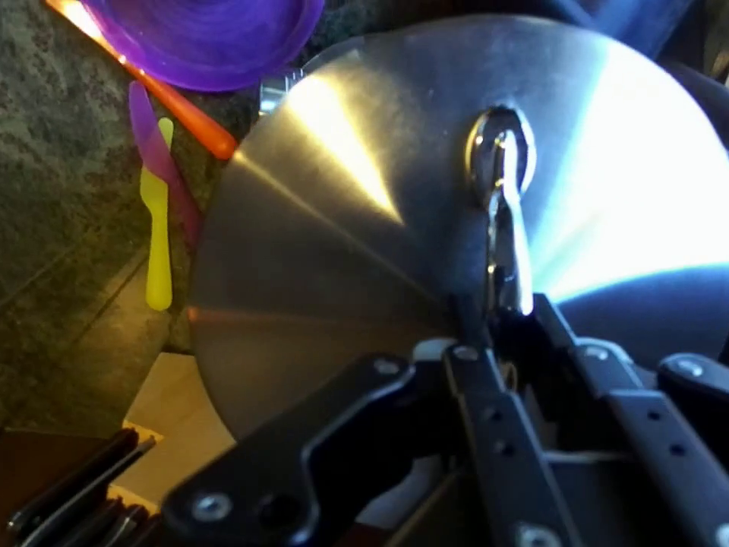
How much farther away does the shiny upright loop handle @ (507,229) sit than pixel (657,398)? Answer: ~5.2 cm.
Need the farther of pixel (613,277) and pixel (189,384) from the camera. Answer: Pixel (189,384).
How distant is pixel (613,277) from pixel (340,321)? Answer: ~8.7 cm.
